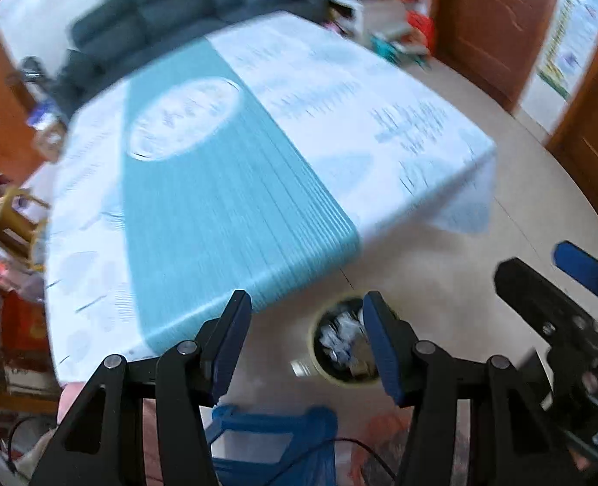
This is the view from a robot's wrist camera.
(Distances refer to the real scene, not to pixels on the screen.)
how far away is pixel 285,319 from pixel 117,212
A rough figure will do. ~0.79m
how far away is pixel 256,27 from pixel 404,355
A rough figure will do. ~0.84m
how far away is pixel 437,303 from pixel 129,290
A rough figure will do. ~1.05m
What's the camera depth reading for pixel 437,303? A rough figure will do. ~0.96m
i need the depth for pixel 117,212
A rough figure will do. ~0.33m
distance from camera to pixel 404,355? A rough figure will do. ~0.08m
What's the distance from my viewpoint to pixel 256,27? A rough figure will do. ~0.57m
